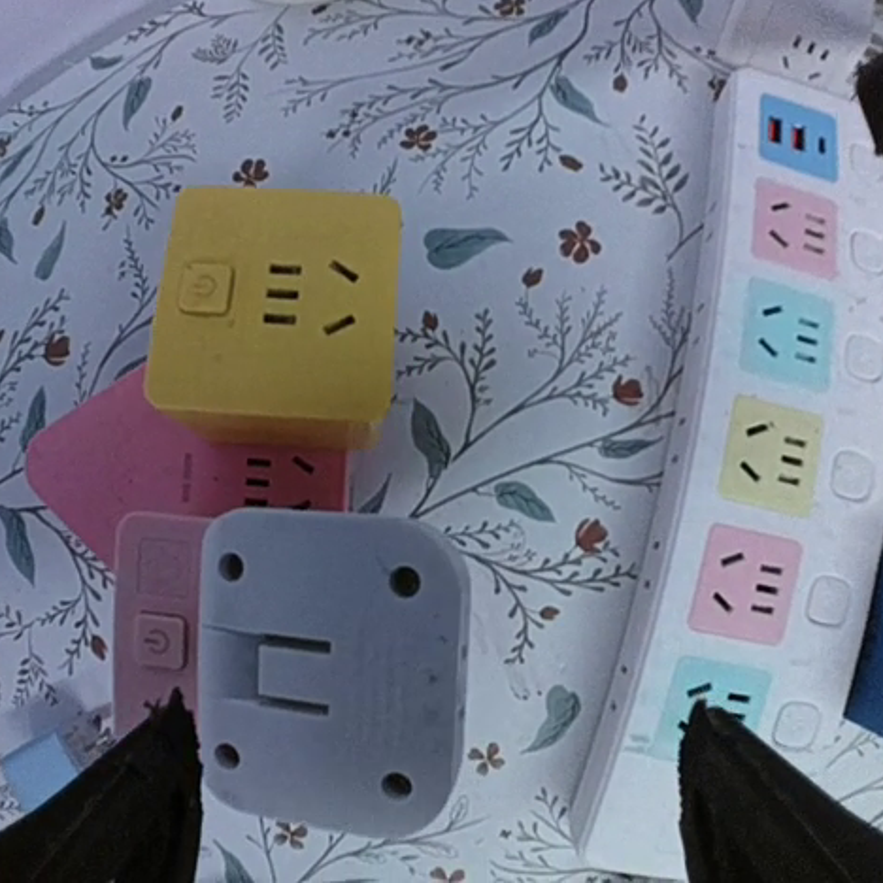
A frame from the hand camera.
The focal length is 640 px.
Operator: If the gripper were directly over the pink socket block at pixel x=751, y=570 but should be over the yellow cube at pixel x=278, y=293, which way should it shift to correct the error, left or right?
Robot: left
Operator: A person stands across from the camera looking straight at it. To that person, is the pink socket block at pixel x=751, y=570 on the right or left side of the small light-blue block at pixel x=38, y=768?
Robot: left
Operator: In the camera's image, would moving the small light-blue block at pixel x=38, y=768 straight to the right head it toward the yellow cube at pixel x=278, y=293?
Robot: yes
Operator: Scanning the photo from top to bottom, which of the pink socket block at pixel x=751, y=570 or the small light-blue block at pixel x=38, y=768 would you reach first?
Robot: the pink socket block
